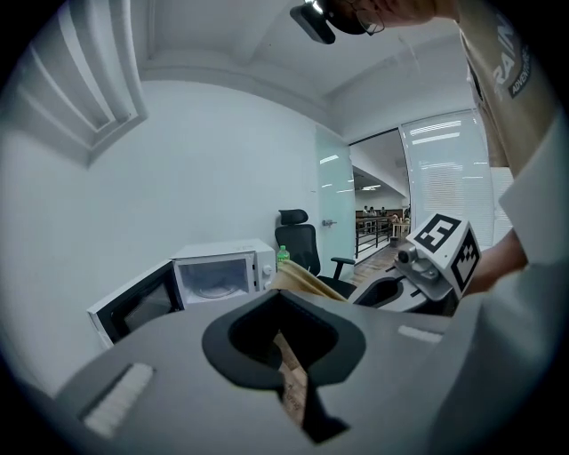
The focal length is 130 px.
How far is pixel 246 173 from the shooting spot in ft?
3.934

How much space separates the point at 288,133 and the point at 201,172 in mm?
1100

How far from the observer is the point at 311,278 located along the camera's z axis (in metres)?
0.157

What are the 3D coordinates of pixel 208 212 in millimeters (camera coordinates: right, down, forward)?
(-640, -112, 1036)

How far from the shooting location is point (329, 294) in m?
0.146

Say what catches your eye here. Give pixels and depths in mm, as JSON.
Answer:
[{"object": "white microwave", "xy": [221, 275], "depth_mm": 722}]

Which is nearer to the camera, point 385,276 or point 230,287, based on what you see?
point 385,276

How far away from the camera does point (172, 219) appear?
2.854ft

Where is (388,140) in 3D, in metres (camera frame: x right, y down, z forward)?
(2.757, -2.261, 2.658)

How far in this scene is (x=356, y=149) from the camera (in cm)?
255.7

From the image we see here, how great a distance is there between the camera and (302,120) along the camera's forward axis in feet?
5.077

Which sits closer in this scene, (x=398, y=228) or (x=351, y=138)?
(x=351, y=138)

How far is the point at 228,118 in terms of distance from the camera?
104.0 cm

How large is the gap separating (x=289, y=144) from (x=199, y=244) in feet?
4.686

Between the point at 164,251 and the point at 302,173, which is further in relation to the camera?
the point at 302,173

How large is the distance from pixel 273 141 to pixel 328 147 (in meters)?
0.924

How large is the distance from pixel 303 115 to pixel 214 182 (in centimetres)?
153.5

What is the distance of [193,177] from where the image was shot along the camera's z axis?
3.098 feet
